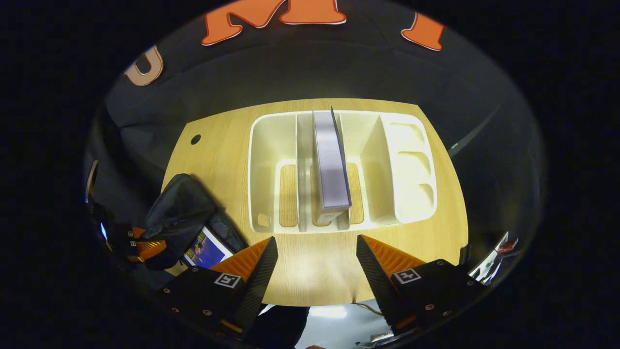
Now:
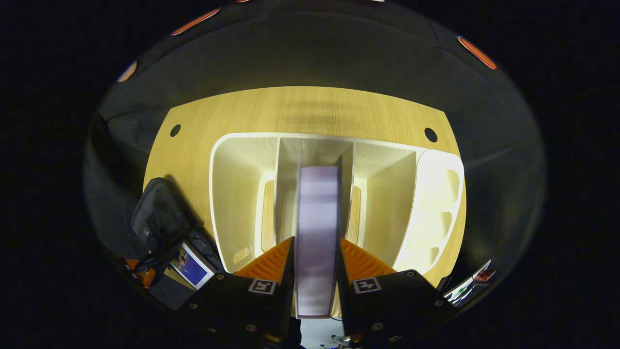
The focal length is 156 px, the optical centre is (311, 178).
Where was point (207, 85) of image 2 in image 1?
[224, 101]
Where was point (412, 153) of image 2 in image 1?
[378, 117]
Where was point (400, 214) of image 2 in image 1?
[385, 160]
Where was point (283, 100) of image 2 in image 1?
[287, 110]
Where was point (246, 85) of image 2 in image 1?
[256, 100]
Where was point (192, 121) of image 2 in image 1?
[211, 131]
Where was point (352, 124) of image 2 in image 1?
hidden
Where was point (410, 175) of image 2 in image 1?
[382, 132]
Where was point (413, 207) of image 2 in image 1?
[390, 148]
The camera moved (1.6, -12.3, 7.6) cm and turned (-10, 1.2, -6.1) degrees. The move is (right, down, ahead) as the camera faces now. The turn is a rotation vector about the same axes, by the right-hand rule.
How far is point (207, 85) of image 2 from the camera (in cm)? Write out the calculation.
Same point in image 1: (224, 101)
Lens distortion: too large to triangulate
Depth by eye ≈ 30.7 cm
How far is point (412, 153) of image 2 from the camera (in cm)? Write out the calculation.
Same point in image 1: (378, 117)
Lens distortion: too large to triangulate
Depth by eye ≈ 15.6 cm
